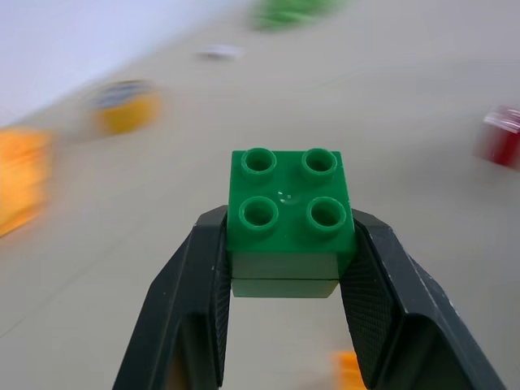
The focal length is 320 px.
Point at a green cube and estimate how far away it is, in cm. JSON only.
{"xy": [291, 223], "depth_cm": 8.0}
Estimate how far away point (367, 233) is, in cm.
7.6
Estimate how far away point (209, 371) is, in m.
0.07
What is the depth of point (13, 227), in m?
0.35
